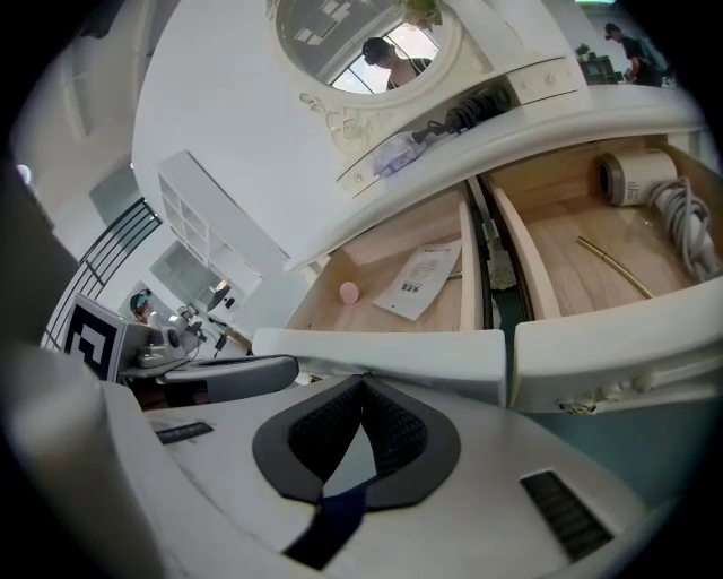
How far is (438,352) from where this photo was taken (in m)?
0.09

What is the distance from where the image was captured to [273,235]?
1.06 meters

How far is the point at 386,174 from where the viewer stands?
33.9cm

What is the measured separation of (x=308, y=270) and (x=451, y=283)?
1.202 feet

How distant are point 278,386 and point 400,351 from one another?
0.10 metres

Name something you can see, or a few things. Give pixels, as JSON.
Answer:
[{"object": "roll", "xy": [633, 174]}]

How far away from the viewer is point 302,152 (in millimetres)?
554

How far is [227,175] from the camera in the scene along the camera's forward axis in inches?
30.21

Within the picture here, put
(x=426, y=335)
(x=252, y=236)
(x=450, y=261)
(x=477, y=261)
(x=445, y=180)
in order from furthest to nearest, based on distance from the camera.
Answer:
(x=252, y=236), (x=450, y=261), (x=445, y=180), (x=477, y=261), (x=426, y=335)

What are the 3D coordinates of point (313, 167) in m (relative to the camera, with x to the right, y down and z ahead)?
(-0.198, -0.492, 0.597)

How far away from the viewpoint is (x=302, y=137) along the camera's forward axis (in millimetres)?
504

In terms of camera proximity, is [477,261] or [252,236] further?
[252,236]

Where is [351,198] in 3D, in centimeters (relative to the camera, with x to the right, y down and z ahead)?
(-3.4, -30.1, 53.0)

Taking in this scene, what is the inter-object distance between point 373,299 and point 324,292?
11.7cm

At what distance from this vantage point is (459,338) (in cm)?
8.9

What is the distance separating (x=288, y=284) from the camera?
1155mm

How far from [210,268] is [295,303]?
117.5 cm

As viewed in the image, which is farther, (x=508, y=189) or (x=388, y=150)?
(x=388, y=150)
